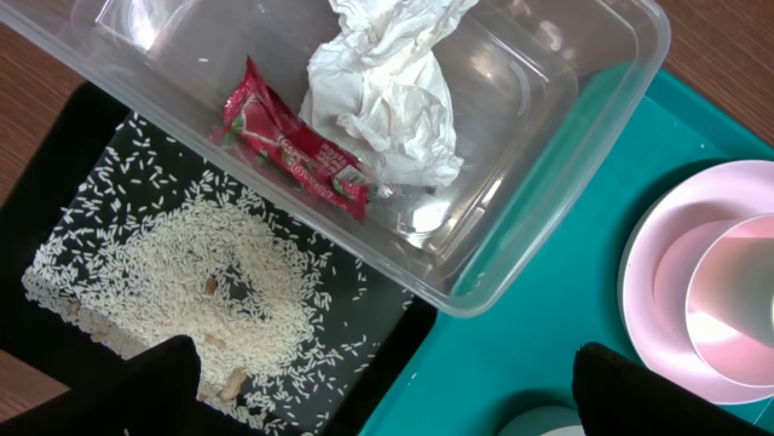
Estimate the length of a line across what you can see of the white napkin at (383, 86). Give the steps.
True size ≈ 9.2 cm
Edge pixels: (310, 80), (449, 93)
Size in pixels = √((449 - 310)² + (93 - 80)²) = 140 px
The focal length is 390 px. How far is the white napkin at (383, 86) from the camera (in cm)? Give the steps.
Distance from the camera = focal length · true size / size in pixels = 390 · 9.2 / 140 = 25.6 cm
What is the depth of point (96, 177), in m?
0.28
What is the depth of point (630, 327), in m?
0.30
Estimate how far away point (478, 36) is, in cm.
28.3
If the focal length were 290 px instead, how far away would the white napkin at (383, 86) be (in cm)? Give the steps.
Distance from the camera = focal length · true size / size in pixels = 290 · 9.2 / 140 = 19.1 cm
